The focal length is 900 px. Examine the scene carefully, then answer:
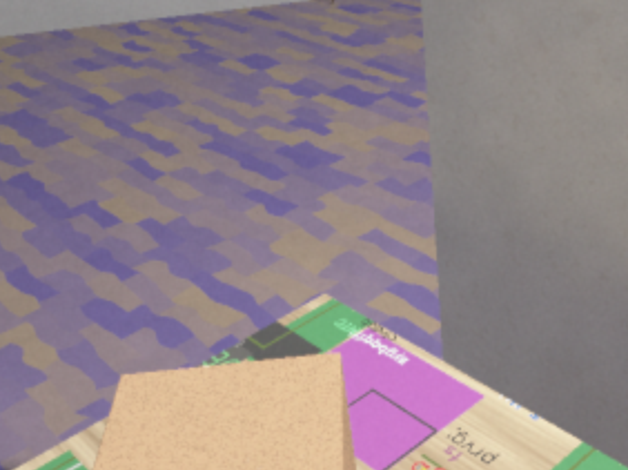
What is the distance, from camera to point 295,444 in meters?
0.374

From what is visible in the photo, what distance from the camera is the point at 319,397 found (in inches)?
15.65

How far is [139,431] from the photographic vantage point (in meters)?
0.395

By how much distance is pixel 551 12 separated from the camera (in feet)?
1.771

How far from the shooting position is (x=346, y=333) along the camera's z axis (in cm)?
60.2
